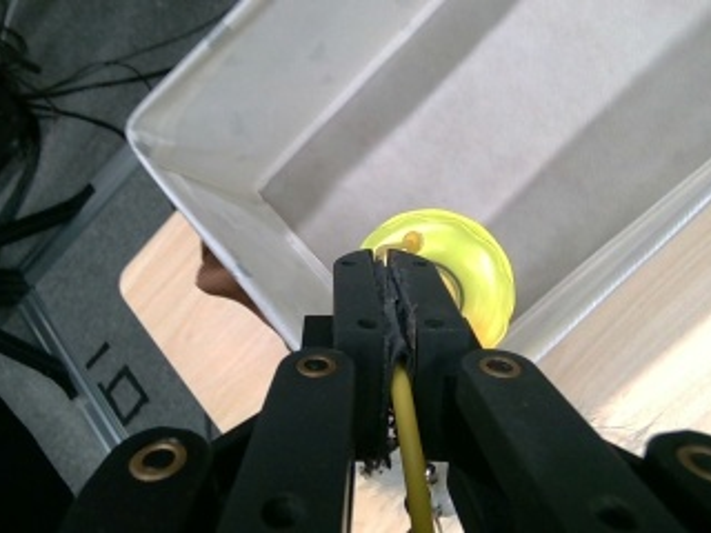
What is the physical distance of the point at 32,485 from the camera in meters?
1.093

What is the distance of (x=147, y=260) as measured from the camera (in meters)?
0.527

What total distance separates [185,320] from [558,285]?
0.368 metres

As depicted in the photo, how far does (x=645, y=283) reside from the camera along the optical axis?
397 millimetres

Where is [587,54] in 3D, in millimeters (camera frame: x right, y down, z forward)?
(198, -181, 416)

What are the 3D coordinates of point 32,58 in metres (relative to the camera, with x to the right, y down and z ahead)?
(-1.000, -0.643, 1.431)

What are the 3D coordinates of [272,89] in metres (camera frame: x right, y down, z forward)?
(-0.069, -0.146, 0.392)

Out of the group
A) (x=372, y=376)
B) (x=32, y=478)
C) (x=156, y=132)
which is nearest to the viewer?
(x=372, y=376)

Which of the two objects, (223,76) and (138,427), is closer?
(223,76)

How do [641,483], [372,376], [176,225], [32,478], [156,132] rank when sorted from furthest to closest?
1. [32,478]
2. [176,225]
3. [156,132]
4. [372,376]
5. [641,483]

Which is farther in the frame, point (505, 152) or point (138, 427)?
point (138, 427)

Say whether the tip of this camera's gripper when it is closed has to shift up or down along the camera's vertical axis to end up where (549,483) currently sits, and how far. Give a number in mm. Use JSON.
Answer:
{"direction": "down", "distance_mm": 17}

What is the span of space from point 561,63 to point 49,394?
146.3cm

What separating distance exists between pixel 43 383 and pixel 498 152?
141.1 cm

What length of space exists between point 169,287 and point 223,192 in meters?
0.164

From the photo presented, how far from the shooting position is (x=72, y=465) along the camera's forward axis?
126.5cm

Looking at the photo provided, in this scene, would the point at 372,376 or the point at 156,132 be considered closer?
the point at 372,376

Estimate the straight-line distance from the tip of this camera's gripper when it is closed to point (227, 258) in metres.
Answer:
0.189

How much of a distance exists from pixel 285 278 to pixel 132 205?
3.653 ft

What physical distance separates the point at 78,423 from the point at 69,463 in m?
0.110

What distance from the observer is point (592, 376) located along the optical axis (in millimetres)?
402

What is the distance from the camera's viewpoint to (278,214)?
1.575 feet

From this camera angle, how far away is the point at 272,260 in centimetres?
35.1

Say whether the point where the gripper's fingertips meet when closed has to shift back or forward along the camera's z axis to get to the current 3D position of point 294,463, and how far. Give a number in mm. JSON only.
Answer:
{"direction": "back", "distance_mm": 57}

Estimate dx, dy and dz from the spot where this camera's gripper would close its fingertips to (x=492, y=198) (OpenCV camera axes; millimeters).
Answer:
(113, -66, 314)

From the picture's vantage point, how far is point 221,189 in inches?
16.10

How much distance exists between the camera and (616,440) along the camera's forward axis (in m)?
0.394
